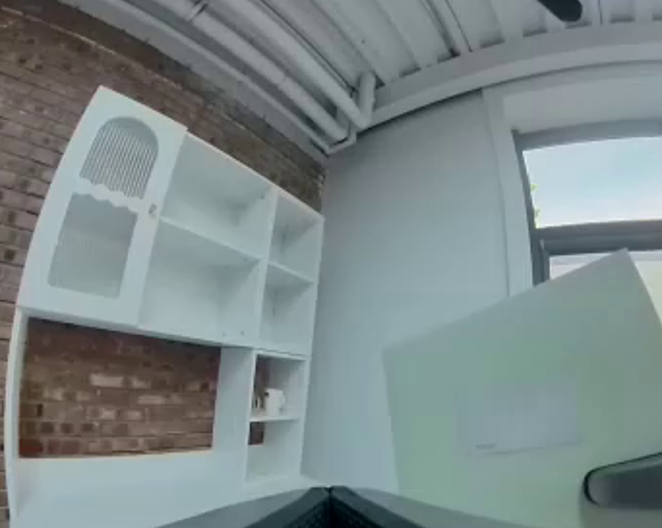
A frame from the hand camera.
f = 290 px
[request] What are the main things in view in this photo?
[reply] There is a white shelving unit, a brick wall, a plain pale wall, a window, ceiling pipes, a large pale green panel and part of a dark gripper.
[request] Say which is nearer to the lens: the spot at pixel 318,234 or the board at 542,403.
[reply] board at 542,403
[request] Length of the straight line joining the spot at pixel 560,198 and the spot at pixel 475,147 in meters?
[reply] 0.48
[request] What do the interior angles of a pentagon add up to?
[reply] The interior angles of a pentagon add up to 540 degrees.
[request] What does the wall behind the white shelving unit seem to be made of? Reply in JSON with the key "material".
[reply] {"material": "brick"}
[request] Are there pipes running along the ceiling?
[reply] Yes, there are.
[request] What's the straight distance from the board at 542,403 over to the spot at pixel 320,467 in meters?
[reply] 1.40
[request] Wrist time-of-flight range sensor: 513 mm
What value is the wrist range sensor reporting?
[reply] The wrist range sensor is reporting 513 mm.
